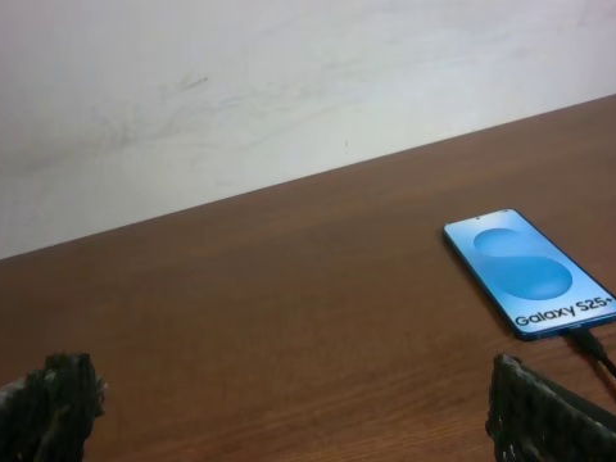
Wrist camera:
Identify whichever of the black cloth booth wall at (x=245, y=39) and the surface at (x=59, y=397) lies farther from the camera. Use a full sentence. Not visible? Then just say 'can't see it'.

can't see it

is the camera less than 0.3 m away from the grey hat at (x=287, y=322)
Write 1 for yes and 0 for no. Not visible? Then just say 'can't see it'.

can't see it

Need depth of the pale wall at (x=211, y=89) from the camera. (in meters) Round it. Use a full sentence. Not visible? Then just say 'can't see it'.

The pale wall at (x=211, y=89) appears at a camera distance of 0.56 m.

